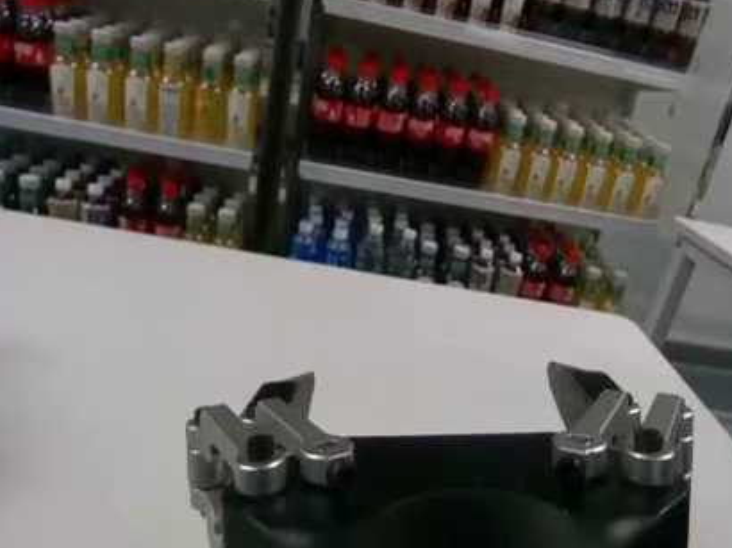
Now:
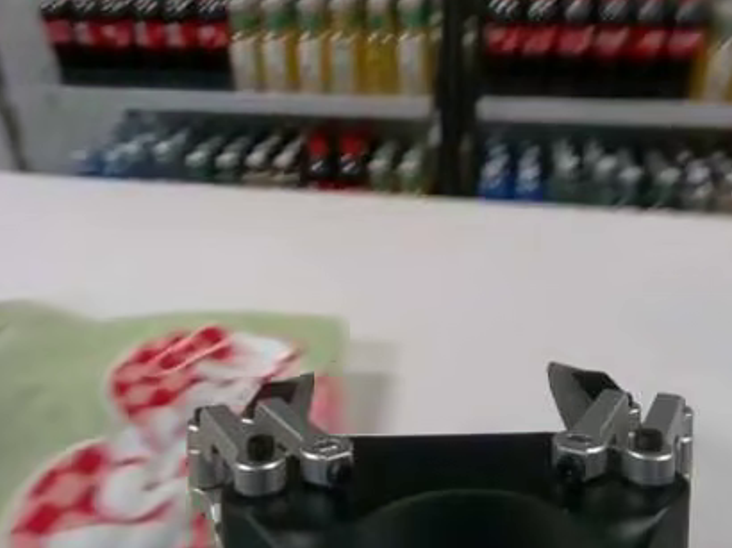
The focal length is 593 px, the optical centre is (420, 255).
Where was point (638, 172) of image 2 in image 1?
[437, 245]
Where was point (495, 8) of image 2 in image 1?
[325, 80]
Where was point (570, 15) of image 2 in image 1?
[390, 99]
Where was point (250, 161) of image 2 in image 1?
[58, 186]
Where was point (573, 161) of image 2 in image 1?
[383, 228]
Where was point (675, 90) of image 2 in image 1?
[472, 178]
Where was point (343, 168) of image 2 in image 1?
[160, 207]
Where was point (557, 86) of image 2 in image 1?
[373, 159]
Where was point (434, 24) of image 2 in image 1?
[262, 84]
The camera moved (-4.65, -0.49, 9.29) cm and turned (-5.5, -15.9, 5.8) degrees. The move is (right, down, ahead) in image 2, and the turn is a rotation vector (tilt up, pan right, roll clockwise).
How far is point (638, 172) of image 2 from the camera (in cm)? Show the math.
In image 1: (437, 245)
Lens distortion: small
Corrected for the turn = (437, 245) rotated by (5.5, 15.9, -5.8) degrees = (604, 175)
Shift in x = 604 - 638 = -34 px
Pixels from centre = 604 - 420 = 184 px
Depth = (focal length · move right - pixels from centre · move ahead) / shift = (593 · (-4.65) - 184 · 9.29) / (-34) = (-2757.45 - 1709.36) / (-34) = -4466.81 / (-34) = 131.4 cm
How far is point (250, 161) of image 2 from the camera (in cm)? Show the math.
In image 1: (58, 186)
Lens distortion: small
Corrected for the turn = (58, 186) rotated by (5.5, 15.9, -5.8) degrees = (245, 164)
Shift in x = 245 - 250 = -5 px, too small to triangulate
Depth ≈ 138.0 cm
